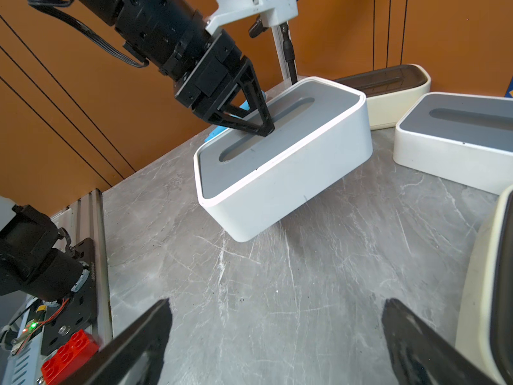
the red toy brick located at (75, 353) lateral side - Left.
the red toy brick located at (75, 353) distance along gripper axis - 0.092 metres.
